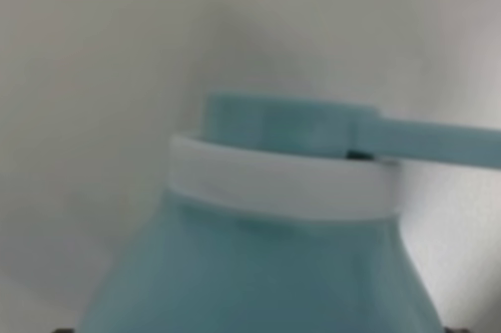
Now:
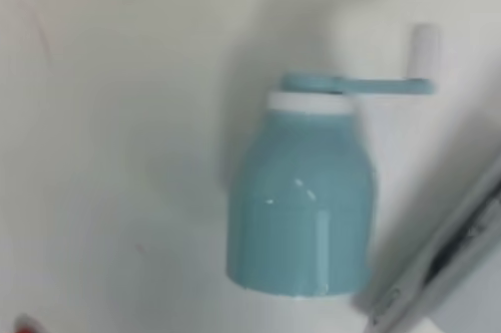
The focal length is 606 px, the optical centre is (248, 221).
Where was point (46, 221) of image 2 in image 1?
out of view
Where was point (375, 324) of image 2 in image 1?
out of view
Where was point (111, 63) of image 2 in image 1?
out of view
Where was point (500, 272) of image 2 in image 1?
out of view
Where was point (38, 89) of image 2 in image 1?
out of view
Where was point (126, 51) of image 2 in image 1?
out of view
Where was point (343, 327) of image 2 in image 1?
out of view
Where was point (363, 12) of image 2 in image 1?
out of view
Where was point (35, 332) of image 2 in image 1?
out of view
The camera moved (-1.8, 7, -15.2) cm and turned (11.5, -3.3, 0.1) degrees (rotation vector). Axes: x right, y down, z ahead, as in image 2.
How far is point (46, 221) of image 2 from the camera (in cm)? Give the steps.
Same point in image 1: out of view, so can't triangulate
Estimated depth ≈ 32.7 cm
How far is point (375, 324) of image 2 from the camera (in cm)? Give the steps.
Same point in image 1: out of view, so can't triangulate
Estimated depth ≈ 29.8 cm
